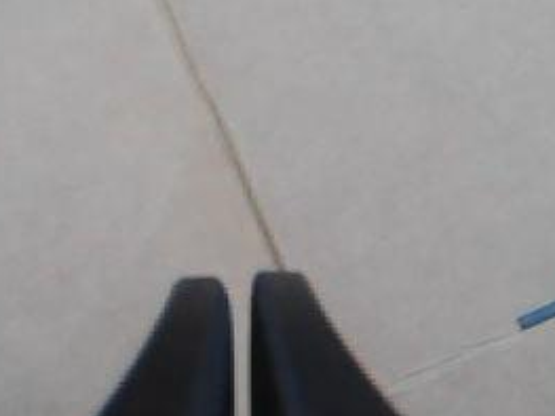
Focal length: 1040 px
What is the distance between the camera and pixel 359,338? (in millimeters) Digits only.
299

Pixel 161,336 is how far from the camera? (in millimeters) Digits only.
102

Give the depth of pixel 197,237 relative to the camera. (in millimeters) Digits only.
295

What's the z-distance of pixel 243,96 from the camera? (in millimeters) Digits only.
300

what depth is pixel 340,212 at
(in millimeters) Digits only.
301

